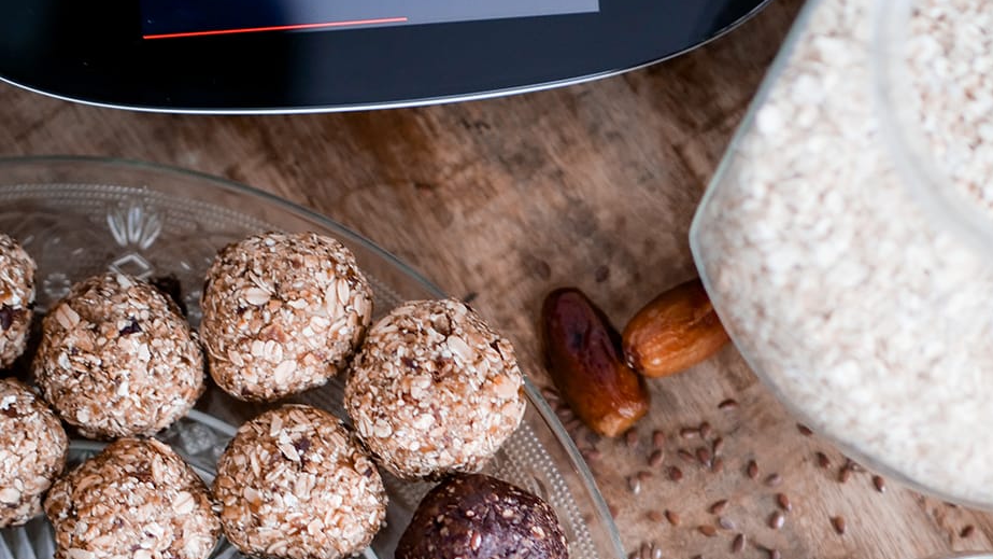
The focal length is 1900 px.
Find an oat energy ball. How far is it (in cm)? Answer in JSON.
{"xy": [434, 390], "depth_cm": 38.4}
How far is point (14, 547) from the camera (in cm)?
42.0
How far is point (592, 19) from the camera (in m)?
0.402
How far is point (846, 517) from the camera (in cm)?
44.2
